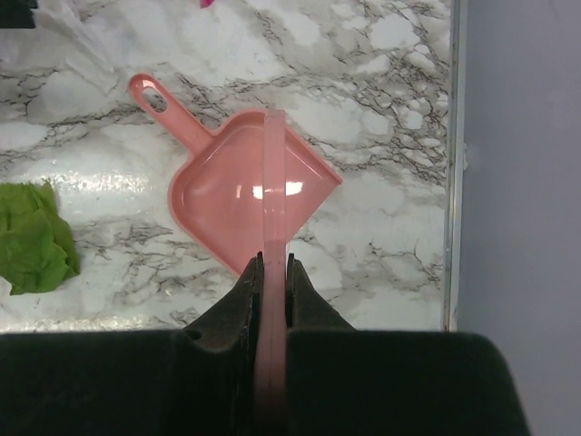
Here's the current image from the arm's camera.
### Is the handle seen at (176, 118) more or less of a hazard to an arm working on the left side of the view than to one on the right?
A) more
B) less
A

### Gust hitting the handle on its outward-facing side: would it move left or right in the photo?
A) left
B) right
B

